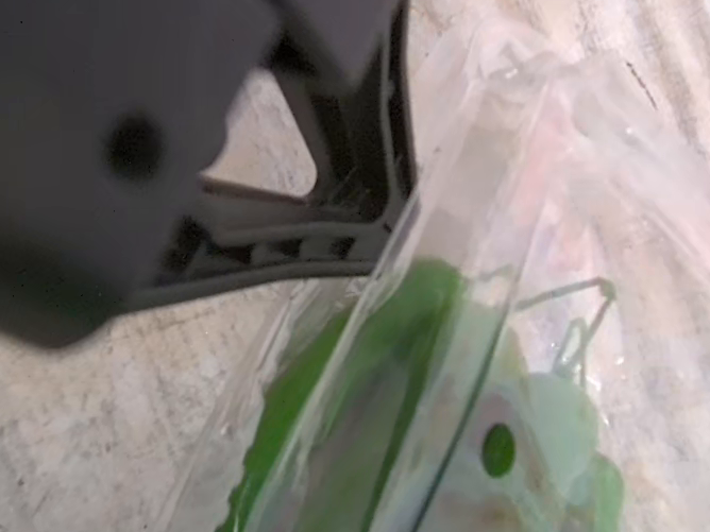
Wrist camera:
Input: In terms of distance to the camera, which is greater: the point at column 240, row 434 or the point at column 672, row 254? Use a full sentence.
Output: Ranking the point at column 240, row 434 and the point at column 672, row 254 by depth, the farther comes out as the point at column 672, row 254.
Input: Estimate the distance between the camera and the point at column 36, row 392. No need to be exact. Use a full sentence.
Output: The point at column 36, row 392 has a depth from the camera of 0.14 meters.
Input: Any idea how far the point at column 672, row 254 is from the point at column 46, row 519? No need to be exact. Use a full sentence.
Output: A string stretched from the point at column 672, row 254 to the point at column 46, row 519 would measure 0.23 meters.
